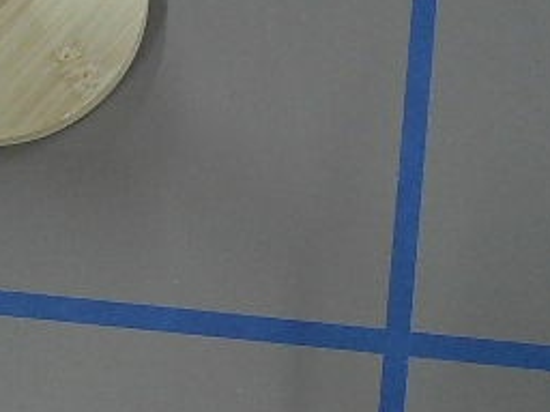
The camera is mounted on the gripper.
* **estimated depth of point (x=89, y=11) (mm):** 402
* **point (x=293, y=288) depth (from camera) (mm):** 393
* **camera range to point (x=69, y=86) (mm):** 395
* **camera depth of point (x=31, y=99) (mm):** 394
